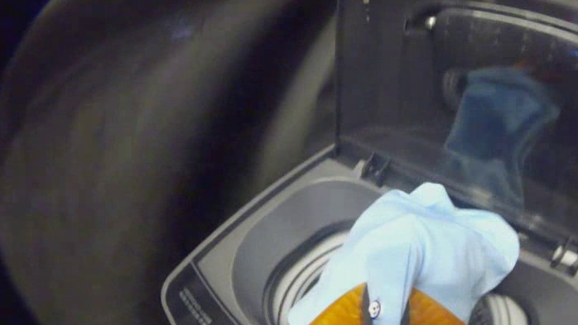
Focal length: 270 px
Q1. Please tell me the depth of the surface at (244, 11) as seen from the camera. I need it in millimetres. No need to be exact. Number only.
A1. 284

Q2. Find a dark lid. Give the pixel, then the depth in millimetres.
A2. (516, 120), 135 millimeters

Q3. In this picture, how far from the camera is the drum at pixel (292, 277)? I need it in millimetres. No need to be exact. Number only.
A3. 262

